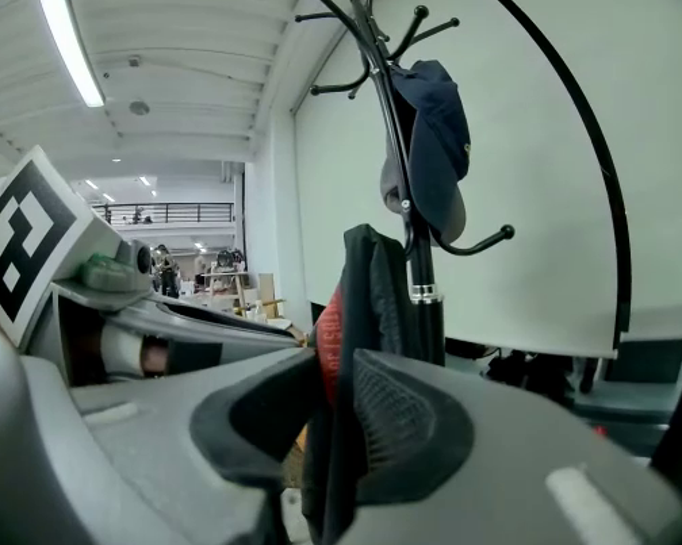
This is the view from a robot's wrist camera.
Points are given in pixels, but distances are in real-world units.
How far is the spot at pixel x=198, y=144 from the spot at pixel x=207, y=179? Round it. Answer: 8 feet
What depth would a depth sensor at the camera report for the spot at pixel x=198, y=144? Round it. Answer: 7 feet
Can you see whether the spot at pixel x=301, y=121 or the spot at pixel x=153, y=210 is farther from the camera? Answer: the spot at pixel x=153, y=210
